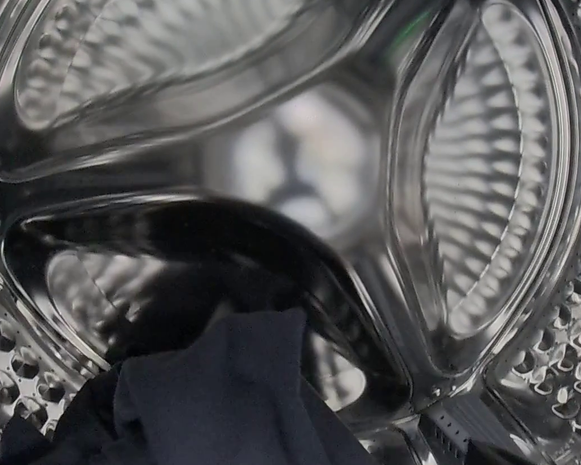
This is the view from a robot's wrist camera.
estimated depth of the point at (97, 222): 18.2cm
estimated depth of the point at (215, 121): 15.8cm
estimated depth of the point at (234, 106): 15.6cm
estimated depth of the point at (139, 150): 16.5cm
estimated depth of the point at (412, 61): 15.3cm
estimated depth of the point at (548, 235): 21.3cm
